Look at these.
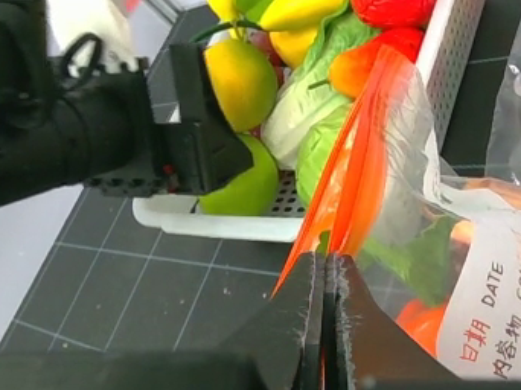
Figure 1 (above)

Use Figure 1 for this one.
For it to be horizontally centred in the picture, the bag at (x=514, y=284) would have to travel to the left.
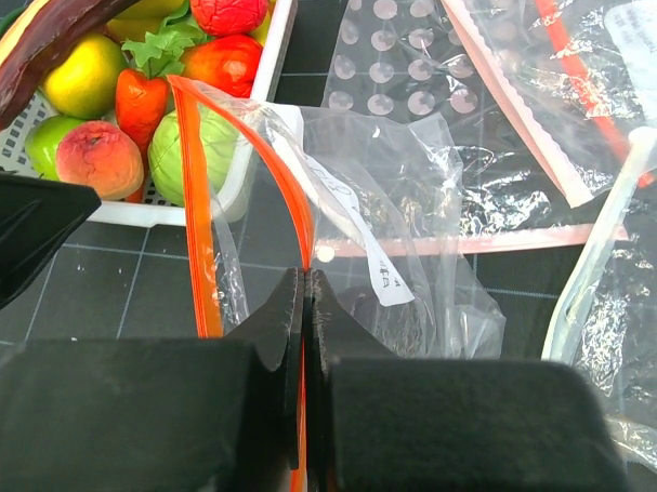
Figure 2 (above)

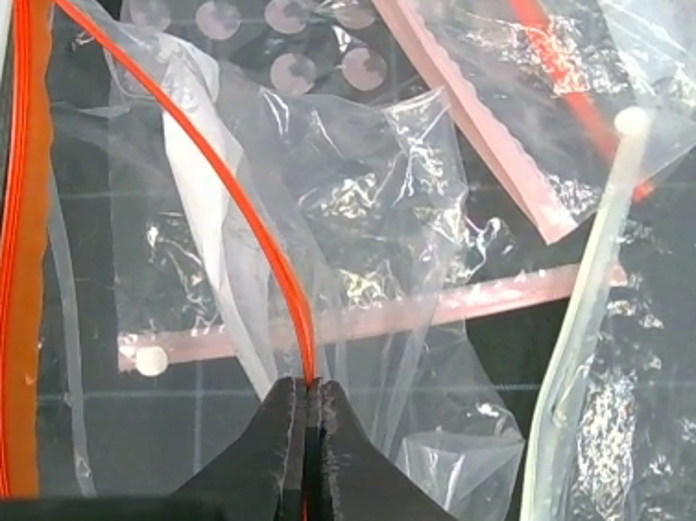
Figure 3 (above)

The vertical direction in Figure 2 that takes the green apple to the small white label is up.
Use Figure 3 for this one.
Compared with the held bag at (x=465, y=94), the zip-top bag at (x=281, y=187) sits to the left in the photo.
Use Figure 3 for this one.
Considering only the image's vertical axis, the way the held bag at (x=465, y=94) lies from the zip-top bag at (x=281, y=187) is up.
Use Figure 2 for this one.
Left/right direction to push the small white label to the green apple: left.
